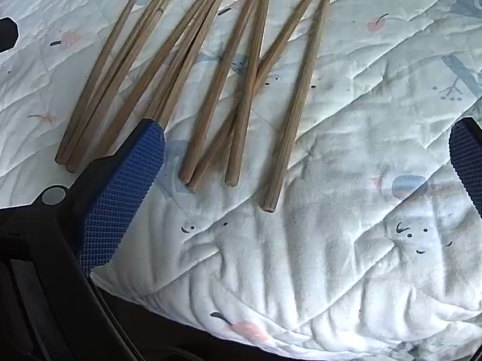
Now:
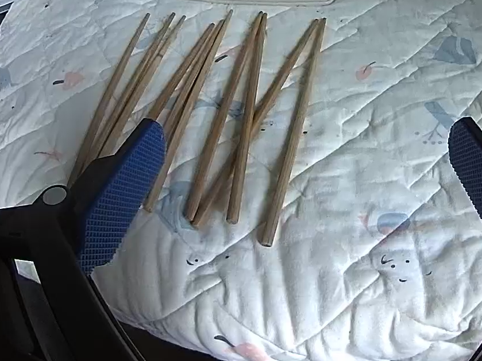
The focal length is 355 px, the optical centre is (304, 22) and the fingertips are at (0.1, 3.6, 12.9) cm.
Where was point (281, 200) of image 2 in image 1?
[285, 161]
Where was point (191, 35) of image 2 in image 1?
out of view
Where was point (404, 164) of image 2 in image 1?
[420, 121]
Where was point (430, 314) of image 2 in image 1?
[449, 291]
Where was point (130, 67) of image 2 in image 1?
[129, 24]
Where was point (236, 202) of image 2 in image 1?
[237, 163]
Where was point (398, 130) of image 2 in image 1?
[414, 85]
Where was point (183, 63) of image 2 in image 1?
[184, 17]
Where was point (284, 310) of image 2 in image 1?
[287, 284]
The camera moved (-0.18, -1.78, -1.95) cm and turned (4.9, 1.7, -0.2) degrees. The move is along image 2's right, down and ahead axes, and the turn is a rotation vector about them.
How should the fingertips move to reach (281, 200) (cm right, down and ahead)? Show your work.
Same point in image 1: (285, 161)
Lens distortion: too large to triangulate
Estimated depth ≈ 20.9 cm
Right of the camera ≈ -1.5 cm
Down from the camera ≈ 11.6 cm
From the fingertips = (right, down, depth) − fingertips = (-1.5, 11.6, 20.9) − (0.1, 3.6, 12.9) = (-1.6, 8.0, 8.0) cm
Would closing now pinch that exact spot? no
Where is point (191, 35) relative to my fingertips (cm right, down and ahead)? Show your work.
Same point in image 1: out of view, so can't triangulate
Estimated depth ≈ 36.3 cm
Right of the camera ≈ -12.1 cm
Down from the camera ≈ 1.4 cm
From the fingertips = (right, down, depth) − fingertips = (-12.1, 1.4, 36.3) − (0.1, 3.6, 12.9) = (-12.2, -2.2, 23.4) cm
Would closing now pinch that exact spot? no
